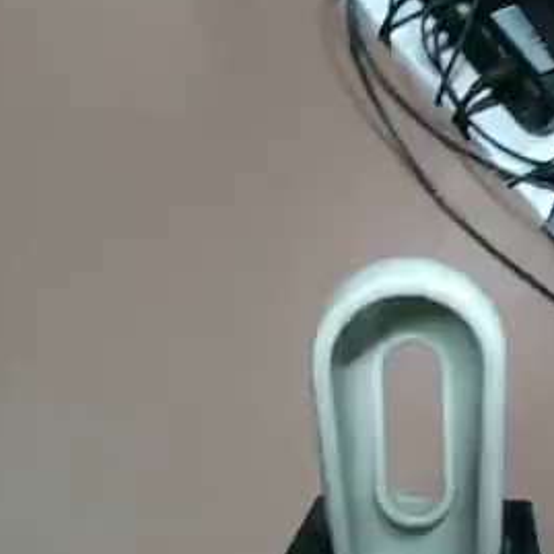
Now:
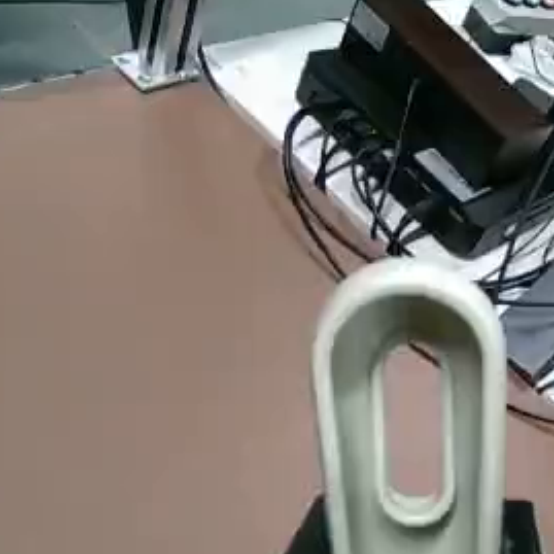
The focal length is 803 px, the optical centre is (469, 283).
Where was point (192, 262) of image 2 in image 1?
[240, 120]
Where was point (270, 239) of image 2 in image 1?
[326, 99]
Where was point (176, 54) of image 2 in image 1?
out of view
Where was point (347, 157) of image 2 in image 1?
[417, 8]
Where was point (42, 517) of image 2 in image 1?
[72, 394]
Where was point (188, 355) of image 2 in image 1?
[231, 226]
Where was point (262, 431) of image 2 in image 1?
[304, 316]
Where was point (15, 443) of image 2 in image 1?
[46, 312]
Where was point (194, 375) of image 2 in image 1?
[236, 249]
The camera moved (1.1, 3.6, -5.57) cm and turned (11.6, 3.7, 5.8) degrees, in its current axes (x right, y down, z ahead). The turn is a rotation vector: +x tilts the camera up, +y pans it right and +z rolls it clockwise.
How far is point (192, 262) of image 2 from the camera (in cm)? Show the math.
Match in image 1: (240, 120)
Lens distortion: small
Without the rotation = (240, 120) rotated by (-11.6, -3.7, -5.8) degrees = (180, 309)
Parallax in y = 309 - 262 = 47 px
Pixels from centre = 309 - 283 = 26 px
Depth = (focal length × move down - pixels from centre × move ahead) / parallax = (803 × 3.6 - 26 × (-5.57)) / 47 = (2890.8 - (-144.82)) / 47 = 3035.62 / 47 = 64.6 cm
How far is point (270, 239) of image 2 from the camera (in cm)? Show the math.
Match in image 1: (326, 99)
Lens distortion: small
Without the rotation = (326, 99) rotated by (-11.6, -3.7, -5.8) degrees = (266, 281)
Parallax in y = 281 - 239 = 42 px
Pixels from centre = 281 - 283 = -2 px
Depth = (focal length × move down - pixels from centre × move ahead) / parallax = (803 × 3.6 - (-2) × (-5.57)) / 42 = (2890.8 - 11.14) / 42 = 2879.66 / 42 = 68.6 cm
